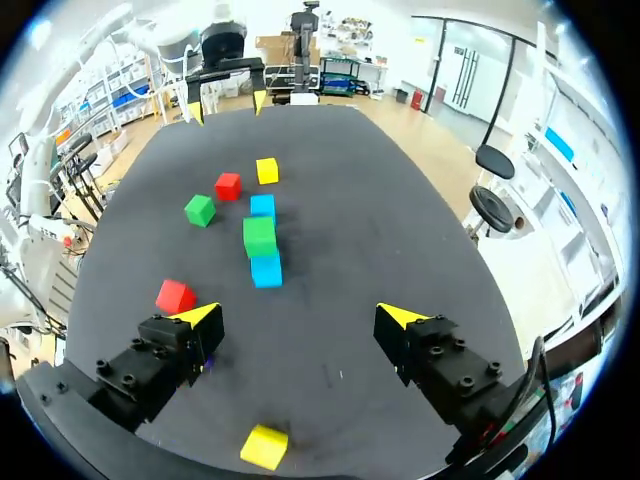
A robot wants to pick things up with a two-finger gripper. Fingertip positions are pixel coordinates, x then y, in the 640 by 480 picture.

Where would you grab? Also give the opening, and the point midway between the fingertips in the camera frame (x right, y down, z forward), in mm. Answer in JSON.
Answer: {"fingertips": [[212, 184], [251, 195]], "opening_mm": 79, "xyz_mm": [-118, -67, 310]}

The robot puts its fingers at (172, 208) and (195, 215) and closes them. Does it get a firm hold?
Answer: No

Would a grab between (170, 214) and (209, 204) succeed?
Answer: No

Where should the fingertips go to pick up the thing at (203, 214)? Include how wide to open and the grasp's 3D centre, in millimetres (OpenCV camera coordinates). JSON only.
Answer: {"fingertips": [[183, 220], [222, 209]], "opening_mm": 63, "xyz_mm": [-148, -25, 274]}

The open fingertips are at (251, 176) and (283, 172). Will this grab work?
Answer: Yes

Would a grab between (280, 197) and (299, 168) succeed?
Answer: No

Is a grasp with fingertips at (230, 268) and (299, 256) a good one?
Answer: Yes

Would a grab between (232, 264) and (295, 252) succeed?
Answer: Yes

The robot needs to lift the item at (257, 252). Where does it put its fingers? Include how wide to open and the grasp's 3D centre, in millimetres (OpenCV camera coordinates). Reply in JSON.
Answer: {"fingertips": [[238, 257], [288, 251]], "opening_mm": 53, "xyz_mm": [-44, 23, 215]}

